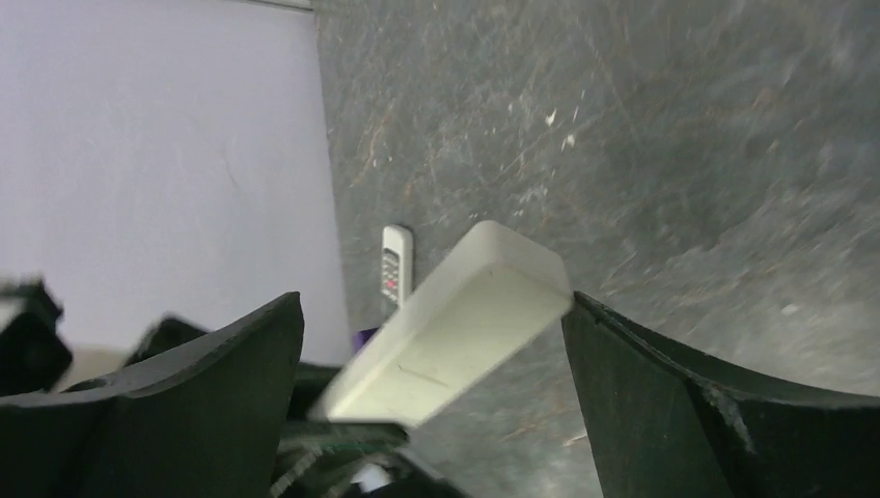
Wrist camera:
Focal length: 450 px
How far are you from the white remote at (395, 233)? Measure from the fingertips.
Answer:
approx 37.5 cm
